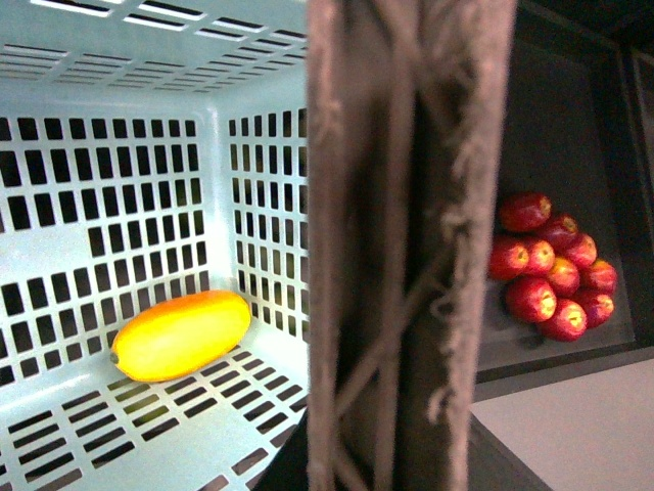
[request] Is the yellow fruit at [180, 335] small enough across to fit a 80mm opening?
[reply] Yes.
